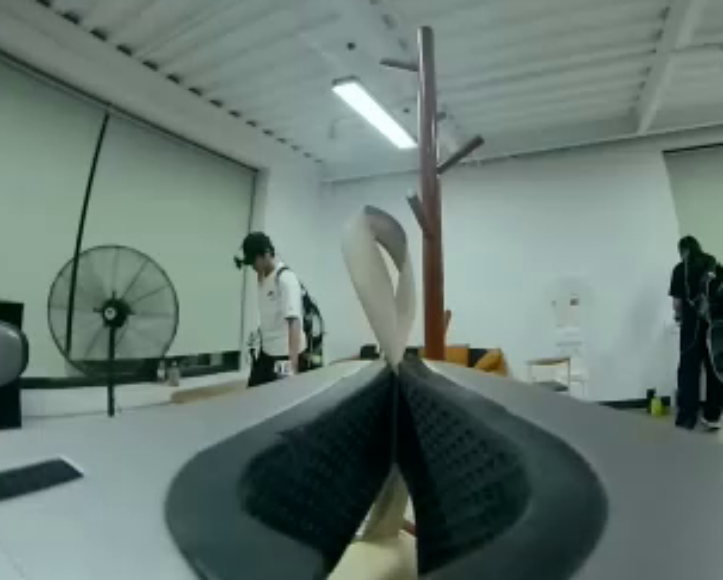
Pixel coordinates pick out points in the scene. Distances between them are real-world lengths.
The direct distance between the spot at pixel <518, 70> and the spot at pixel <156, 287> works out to 13.4 ft.
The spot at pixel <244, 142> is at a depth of 15.4 ft.
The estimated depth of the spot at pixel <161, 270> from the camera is 9.0 ft.
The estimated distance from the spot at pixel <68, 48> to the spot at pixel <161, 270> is 8.1 ft.
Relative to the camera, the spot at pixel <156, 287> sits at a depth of 9.2 ft.
